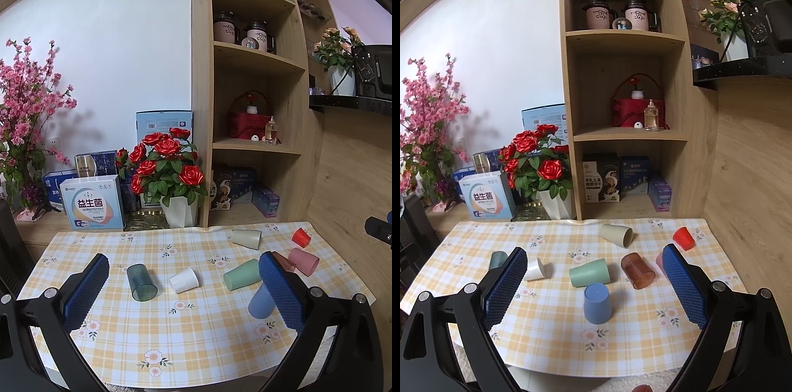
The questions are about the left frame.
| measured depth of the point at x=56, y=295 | 5.6 cm. |
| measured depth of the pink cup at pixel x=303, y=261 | 51.4 cm. |
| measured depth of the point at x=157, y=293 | 45.9 cm. |
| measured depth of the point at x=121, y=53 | 70.1 cm. |
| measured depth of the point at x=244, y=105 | 84.9 cm. |
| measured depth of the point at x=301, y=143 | 68.4 cm. |
